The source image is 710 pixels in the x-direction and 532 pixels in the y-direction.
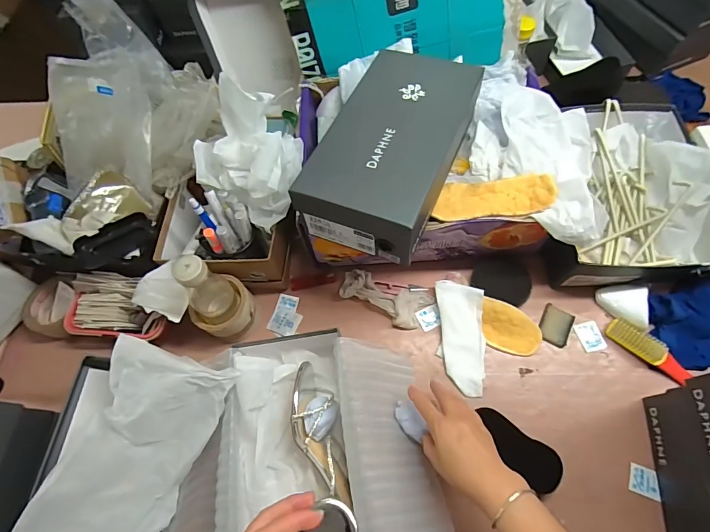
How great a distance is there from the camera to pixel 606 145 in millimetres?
666

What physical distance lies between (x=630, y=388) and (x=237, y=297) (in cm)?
60.1

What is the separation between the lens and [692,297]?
590 millimetres

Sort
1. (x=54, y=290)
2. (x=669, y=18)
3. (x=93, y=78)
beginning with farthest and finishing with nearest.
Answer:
(x=669, y=18)
(x=54, y=290)
(x=93, y=78)

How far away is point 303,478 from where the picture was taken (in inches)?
20.22

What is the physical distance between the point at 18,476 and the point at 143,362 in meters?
0.193

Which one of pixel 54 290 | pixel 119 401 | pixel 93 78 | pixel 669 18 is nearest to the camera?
pixel 119 401

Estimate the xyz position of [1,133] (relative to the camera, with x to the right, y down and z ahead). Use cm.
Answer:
(-94.9, -35.7, 103.0)

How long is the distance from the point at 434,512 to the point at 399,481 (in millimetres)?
58

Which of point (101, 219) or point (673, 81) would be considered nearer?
point (101, 219)

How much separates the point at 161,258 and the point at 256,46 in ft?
1.352

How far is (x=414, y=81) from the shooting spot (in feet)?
1.765

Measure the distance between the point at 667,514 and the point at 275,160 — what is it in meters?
0.692

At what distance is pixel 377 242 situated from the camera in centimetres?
48.1

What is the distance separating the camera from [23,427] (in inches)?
18.13

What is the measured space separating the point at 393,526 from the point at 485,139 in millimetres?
537

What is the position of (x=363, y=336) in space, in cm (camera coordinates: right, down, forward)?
(1.4, 11.6, 63.1)

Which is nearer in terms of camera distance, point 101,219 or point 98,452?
point 98,452

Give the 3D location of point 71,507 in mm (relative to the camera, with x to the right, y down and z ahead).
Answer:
(-326, 278, 442)

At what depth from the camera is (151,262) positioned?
0.584 m

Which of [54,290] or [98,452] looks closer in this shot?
[98,452]

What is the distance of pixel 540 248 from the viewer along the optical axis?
645mm

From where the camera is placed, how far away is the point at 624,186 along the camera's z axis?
26.02 inches
